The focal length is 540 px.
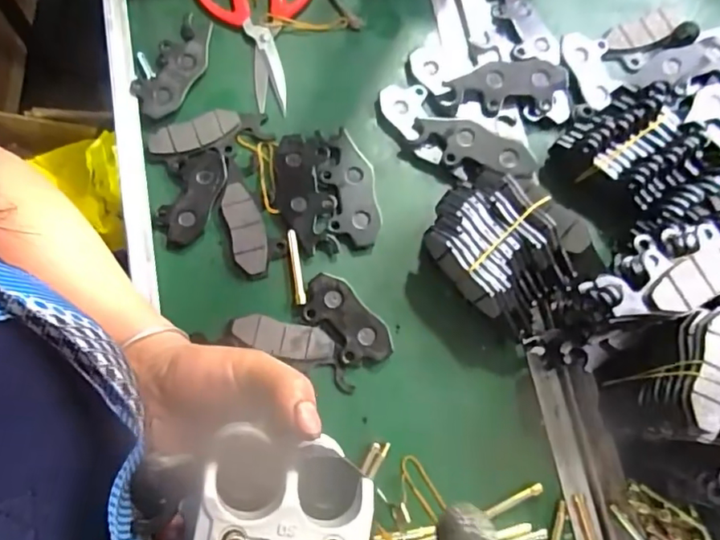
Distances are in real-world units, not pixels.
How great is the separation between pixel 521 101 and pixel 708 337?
0.716 feet

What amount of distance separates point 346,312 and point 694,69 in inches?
13.25

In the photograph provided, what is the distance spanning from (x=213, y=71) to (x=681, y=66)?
370 mm

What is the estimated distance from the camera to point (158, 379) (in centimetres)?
26.8

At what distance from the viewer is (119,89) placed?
1.367 feet

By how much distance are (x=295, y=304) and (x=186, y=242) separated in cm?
9.4

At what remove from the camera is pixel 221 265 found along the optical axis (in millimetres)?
397

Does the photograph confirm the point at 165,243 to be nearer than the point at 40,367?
No

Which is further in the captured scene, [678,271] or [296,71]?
[296,71]

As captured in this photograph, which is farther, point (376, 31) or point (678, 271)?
point (376, 31)

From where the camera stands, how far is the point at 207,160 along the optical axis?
40.8cm

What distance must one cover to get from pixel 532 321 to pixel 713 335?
10.0 centimetres

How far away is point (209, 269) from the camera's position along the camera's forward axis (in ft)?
1.295

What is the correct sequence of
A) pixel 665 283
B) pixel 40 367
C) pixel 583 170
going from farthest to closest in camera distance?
pixel 583 170, pixel 665 283, pixel 40 367

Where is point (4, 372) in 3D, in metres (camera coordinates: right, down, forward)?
(-0.126, 0.036, 0.178)

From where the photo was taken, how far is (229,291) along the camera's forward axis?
1.286ft

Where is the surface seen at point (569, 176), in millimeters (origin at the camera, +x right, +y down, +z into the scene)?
(154, -69, 429)

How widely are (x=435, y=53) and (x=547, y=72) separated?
0.087m

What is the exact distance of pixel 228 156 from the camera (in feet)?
1.359

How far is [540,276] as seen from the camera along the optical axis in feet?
1.257

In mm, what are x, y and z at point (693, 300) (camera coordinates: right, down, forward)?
(184, 18, 325)

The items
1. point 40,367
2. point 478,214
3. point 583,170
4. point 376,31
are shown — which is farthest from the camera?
point 376,31

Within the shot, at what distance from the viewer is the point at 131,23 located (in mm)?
438
